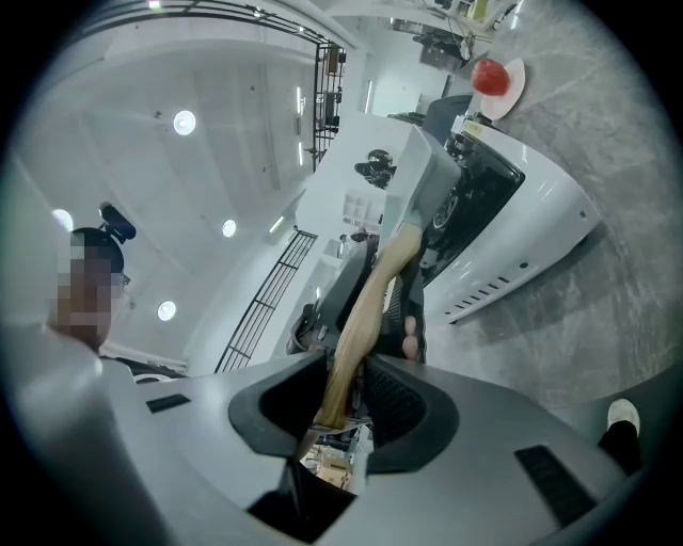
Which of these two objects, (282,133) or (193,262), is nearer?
(193,262)

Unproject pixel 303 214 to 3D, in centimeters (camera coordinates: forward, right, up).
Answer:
(499.1, -131.4, 190.7)

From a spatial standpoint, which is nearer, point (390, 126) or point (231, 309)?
point (390, 126)

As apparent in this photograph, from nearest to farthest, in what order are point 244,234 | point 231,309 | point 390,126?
1. point 390,126
2. point 231,309
3. point 244,234

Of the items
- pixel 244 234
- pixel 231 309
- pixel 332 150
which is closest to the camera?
pixel 332 150

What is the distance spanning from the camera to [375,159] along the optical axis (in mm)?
3175

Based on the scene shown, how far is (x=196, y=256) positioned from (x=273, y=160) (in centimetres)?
477.9

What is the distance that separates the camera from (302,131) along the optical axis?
5.890 meters

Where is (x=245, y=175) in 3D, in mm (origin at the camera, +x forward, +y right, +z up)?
(4687, -3480, 3484)

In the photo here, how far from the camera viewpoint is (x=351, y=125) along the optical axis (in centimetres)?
282.1

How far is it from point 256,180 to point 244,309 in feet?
15.413

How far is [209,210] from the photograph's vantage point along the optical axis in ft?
12.624

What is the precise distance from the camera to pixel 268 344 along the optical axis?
3.712m

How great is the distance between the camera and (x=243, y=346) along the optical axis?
3.649 m

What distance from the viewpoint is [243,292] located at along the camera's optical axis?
4490 mm

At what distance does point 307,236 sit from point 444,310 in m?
5.947

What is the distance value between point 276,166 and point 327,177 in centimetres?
376.3

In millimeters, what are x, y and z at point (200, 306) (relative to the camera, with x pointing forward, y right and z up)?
(3993, -4493, -1042)

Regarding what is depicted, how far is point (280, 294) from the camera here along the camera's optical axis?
4.556 m

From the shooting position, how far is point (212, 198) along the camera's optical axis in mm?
3848

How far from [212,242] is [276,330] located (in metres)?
3.400

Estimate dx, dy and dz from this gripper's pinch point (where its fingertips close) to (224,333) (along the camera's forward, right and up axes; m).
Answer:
(3.652, -3.336, -1.630)

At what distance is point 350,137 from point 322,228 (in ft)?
9.275

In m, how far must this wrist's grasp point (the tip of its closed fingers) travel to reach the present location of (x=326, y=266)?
5.441

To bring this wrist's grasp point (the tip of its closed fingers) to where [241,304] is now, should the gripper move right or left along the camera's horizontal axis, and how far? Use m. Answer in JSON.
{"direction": "left", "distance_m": 3.036}

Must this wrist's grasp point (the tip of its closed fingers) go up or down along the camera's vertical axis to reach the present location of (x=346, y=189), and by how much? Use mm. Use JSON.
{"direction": "up", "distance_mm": 2238}

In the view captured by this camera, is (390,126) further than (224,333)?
No
